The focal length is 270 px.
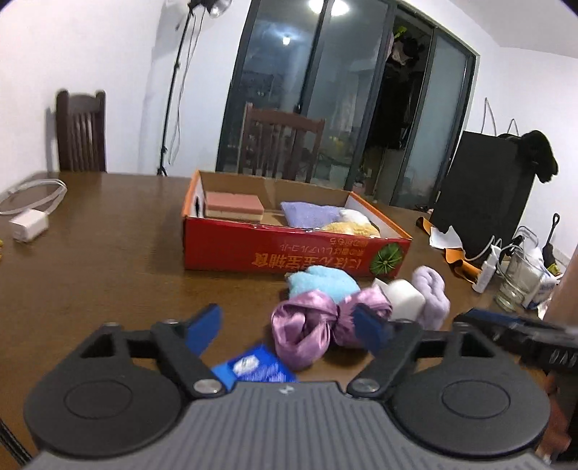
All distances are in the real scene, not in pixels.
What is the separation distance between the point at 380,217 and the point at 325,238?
0.181 metres

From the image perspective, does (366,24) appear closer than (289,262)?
No

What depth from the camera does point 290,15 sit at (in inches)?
61.74

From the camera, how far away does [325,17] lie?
1.592 metres

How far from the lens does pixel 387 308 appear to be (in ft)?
0.832

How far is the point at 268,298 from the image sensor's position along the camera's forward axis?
0.311 m

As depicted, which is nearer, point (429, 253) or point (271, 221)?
point (271, 221)

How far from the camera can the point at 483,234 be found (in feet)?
1.814

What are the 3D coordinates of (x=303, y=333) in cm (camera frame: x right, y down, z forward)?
(1.3, 8.3, 23.6)

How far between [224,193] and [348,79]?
203.0 cm

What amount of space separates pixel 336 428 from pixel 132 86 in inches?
69.90

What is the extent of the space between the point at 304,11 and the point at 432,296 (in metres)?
2.296

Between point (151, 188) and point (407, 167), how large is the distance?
98.16 inches

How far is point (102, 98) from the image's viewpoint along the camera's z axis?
78.3 centimetres

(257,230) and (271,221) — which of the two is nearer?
(257,230)

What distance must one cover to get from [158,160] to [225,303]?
1846 mm

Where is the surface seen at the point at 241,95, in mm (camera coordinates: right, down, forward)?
(-354, -1118, 1823)

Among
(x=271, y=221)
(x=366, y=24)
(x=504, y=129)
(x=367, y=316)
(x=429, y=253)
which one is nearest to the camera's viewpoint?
(x=367, y=316)

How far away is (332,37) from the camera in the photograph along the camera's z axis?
172.3cm

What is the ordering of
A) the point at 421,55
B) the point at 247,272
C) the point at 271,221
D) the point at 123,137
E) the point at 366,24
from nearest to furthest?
1. the point at 247,272
2. the point at 271,221
3. the point at 123,137
4. the point at 366,24
5. the point at 421,55

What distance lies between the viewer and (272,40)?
1655 mm

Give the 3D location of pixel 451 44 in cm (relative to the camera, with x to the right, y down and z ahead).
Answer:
(168.9, -204.6, 184.4)

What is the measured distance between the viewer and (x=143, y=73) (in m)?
1.334
